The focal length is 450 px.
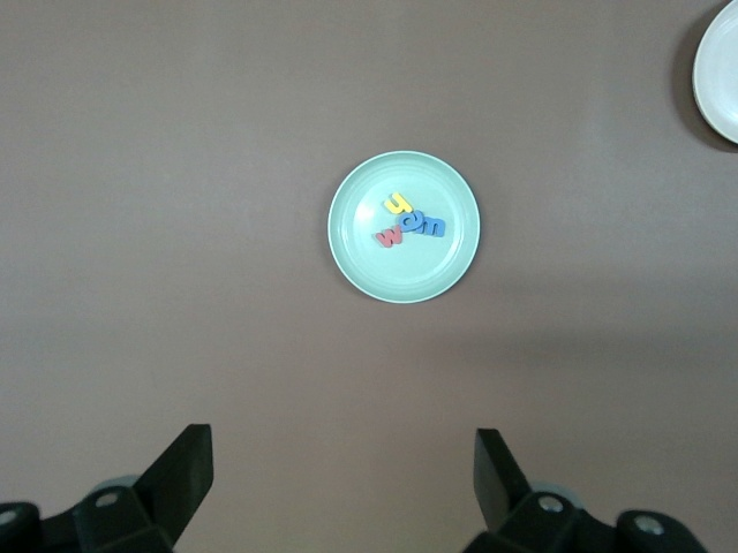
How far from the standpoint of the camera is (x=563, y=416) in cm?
63.7

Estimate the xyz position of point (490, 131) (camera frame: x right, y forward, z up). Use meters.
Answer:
(0.158, 0.596, 0.200)

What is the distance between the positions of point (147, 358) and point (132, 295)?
0.095 metres

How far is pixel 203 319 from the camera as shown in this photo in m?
0.637

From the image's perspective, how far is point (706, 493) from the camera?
64.4 cm

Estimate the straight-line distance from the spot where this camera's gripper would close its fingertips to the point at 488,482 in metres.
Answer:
0.055

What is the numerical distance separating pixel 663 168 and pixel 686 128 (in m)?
0.059

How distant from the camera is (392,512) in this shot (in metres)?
0.661

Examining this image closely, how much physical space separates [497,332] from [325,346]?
0.243 metres

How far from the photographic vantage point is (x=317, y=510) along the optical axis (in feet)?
2.180

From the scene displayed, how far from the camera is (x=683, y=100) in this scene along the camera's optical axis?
585mm

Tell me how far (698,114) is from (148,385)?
849mm

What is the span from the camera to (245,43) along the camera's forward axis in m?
0.594

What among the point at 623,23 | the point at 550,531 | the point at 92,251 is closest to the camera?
the point at 550,531

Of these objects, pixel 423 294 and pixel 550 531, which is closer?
pixel 550 531

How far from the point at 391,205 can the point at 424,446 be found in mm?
349

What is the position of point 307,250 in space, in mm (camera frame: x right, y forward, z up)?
(-91, 622, 43)

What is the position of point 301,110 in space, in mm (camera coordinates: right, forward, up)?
(-96, 601, 231)

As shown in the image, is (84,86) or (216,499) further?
(216,499)

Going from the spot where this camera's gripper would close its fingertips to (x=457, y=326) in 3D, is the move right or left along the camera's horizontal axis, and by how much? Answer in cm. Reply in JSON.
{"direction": "right", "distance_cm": 12.9}

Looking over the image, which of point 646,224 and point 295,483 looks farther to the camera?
point 295,483

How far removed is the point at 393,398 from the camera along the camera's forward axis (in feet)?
2.105

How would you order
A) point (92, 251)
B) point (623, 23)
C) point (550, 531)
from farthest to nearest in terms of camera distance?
1. point (92, 251)
2. point (623, 23)
3. point (550, 531)

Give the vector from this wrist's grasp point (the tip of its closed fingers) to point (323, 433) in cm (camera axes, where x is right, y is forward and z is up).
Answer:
(-6.1, 48.6, -16.0)

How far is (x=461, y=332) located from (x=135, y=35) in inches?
23.70

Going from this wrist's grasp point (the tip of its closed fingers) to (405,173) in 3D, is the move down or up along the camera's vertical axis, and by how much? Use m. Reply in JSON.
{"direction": "up", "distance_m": 0.207}

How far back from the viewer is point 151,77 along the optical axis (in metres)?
0.603
